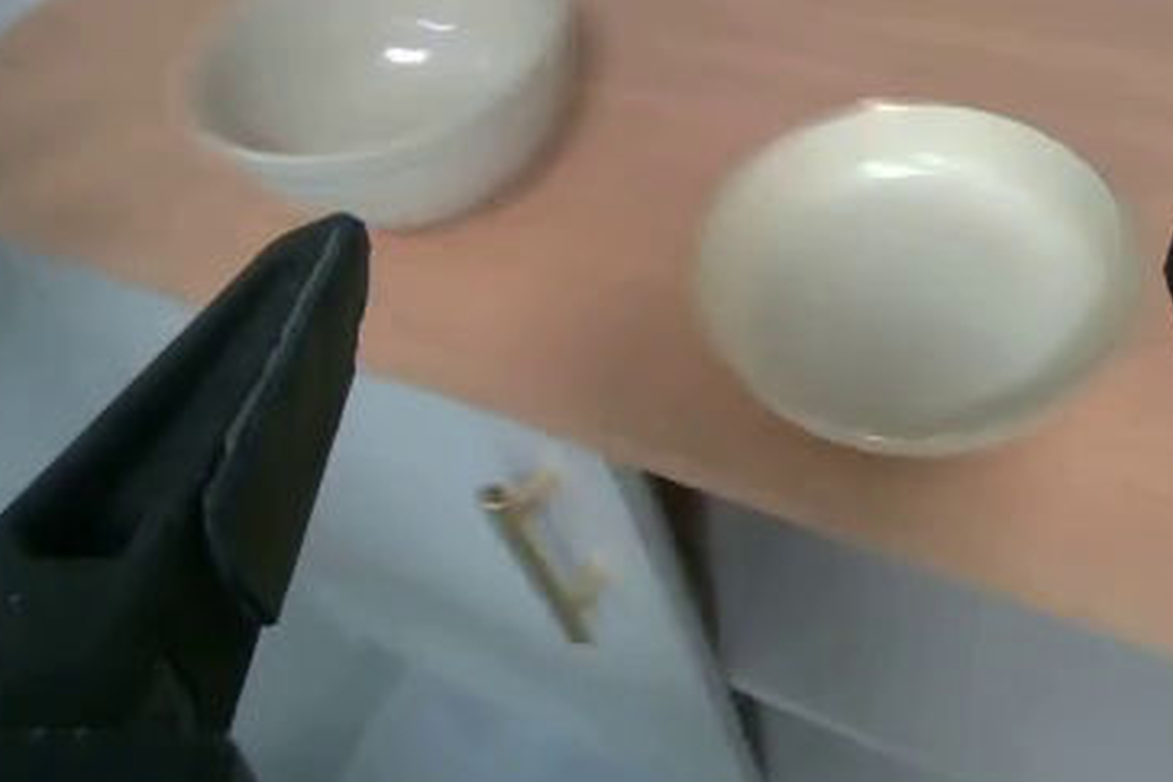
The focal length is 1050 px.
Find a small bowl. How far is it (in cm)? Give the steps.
Pixel: (919, 256)
Endpoints: (696, 279), (1135, 279)
Apparent span = 1135 - 696 = 439 px
Real span ~ 14.4 cm
Depth = focal length * real span / apparent span = 1050 * 14.4 / 439 = 34.4 cm
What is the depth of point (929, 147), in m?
0.399
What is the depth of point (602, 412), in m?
0.368
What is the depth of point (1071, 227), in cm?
36.4
